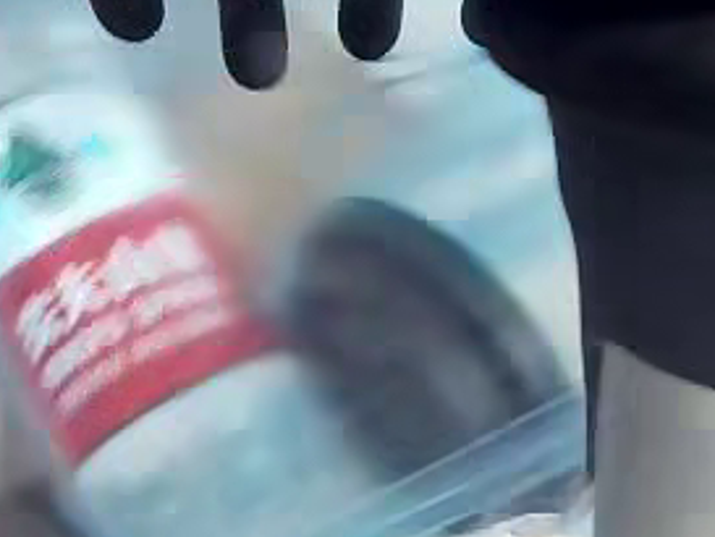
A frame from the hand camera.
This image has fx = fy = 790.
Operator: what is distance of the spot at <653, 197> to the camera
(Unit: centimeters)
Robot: Close to 6.8 cm.
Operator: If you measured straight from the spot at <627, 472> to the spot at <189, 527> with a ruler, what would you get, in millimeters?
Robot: Straight line: 138 mm.
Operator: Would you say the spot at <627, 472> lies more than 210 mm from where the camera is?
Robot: no
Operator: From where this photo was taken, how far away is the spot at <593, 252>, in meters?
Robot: I'd say 0.080 m.
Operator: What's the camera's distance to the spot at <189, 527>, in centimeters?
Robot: The camera is 20.2 cm from the spot at <189, 527>.
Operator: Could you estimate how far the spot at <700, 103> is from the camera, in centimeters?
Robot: 5.8 cm, roughly.
